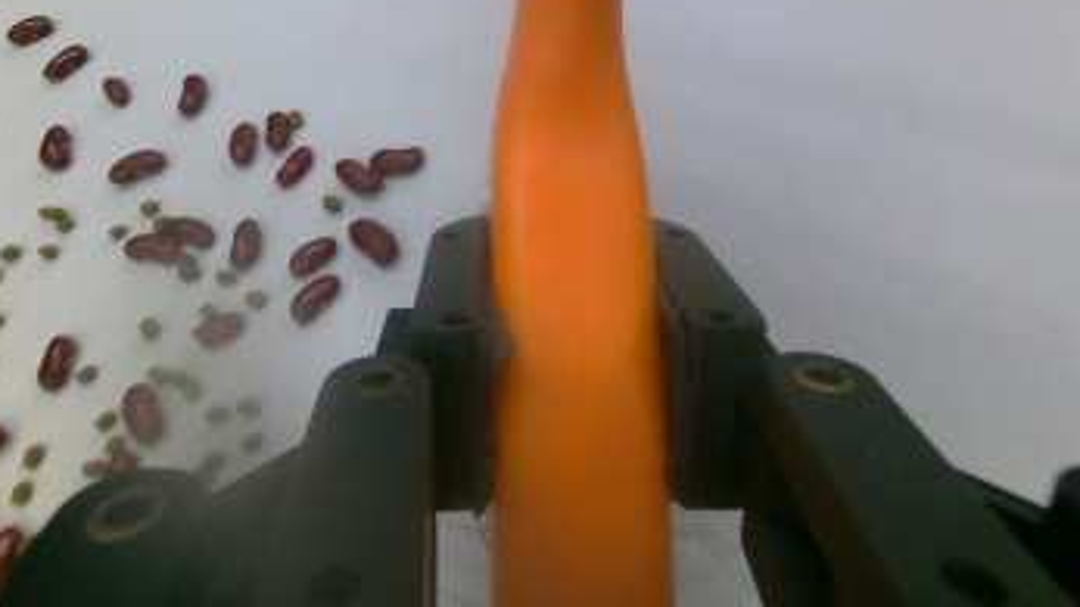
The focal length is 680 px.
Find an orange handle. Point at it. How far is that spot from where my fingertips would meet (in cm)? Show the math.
Where the fingertips would meet: at (550, 271), depth ≈ 11.2 cm
Orange handle: at (583, 530), depth ≈ 7.4 cm
Ahead = object depth - fingertip depth = 7.4 - 11.2 = -3.8 cm
Right of the fingertips ≈ 0.1 cm
Down from the fingertips ≈ 2.6 cm
Total distance = √(ahead² + right² + down²) = √((-3.8)² + 0.1² + 2.6²) = 4.6 cm
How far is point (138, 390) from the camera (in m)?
0.17
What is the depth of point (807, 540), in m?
0.06
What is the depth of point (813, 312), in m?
0.17
